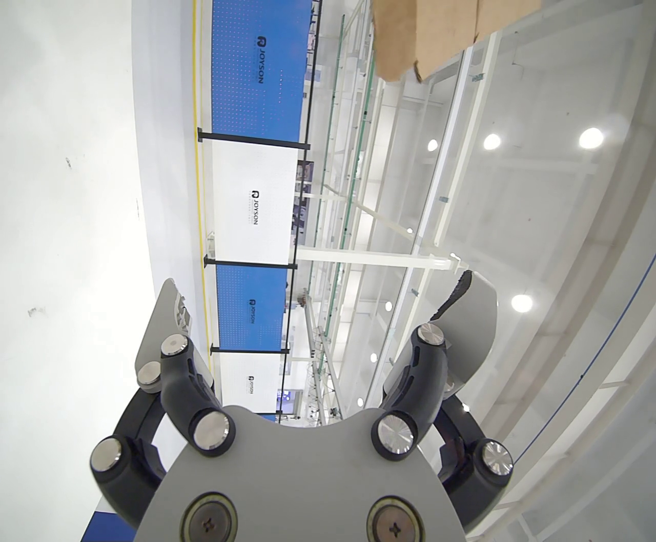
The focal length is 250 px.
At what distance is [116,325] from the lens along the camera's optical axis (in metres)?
0.35

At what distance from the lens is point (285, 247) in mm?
3225

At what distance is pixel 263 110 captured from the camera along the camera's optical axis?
2.51 metres

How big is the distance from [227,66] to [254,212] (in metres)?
1.49

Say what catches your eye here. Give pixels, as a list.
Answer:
- carton (436, 31)

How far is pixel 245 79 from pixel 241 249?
1.87 m

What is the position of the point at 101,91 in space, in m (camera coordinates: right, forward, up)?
(-0.254, 0.277, 0.213)

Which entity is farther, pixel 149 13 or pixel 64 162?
pixel 149 13

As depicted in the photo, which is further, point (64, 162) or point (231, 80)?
point (231, 80)

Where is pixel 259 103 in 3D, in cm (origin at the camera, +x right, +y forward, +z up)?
(-54.7, 247.9, 167.8)

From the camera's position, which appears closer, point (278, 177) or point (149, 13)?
point (149, 13)

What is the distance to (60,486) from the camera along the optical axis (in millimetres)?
242

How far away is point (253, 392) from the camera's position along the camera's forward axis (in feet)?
13.63

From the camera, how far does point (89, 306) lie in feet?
0.98

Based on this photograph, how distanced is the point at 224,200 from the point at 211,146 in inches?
23.46

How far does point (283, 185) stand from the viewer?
2.90 metres

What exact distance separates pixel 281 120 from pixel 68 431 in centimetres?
289.1

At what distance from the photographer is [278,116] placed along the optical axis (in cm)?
254.9
